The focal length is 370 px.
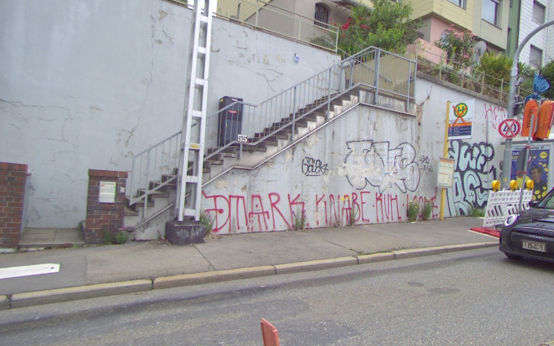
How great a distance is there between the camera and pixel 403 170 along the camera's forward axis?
10893 mm

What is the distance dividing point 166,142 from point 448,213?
8.96 meters

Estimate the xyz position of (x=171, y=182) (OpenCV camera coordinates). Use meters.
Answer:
(-2.11, 0.18, 7.25)

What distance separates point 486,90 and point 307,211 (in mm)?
10421

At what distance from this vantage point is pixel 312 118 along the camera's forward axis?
9242 mm

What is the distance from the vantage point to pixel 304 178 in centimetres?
902

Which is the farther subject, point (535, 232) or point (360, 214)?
point (360, 214)

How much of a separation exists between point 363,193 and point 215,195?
428cm

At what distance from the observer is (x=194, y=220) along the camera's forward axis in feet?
23.3

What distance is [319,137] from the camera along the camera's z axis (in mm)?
9345

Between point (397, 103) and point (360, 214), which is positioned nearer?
point (360, 214)

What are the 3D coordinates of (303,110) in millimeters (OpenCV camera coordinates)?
(653, -1464, 8969)

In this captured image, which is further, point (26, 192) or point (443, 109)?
point (443, 109)

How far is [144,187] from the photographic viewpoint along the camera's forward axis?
7.00 m

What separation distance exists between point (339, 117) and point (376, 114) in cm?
139

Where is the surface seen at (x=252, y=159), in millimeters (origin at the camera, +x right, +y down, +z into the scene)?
(-561, -293, 8295)

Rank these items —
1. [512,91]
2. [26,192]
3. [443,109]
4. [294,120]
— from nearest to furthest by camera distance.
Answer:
[26,192] < [294,120] < [443,109] < [512,91]

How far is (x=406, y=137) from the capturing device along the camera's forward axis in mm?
11047

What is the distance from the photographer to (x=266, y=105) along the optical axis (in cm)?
1033

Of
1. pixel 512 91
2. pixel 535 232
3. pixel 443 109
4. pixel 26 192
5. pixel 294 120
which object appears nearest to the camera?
pixel 535 232

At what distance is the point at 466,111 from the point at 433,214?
310 centimetres

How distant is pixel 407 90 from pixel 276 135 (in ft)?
16.7

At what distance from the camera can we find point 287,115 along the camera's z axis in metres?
10.0
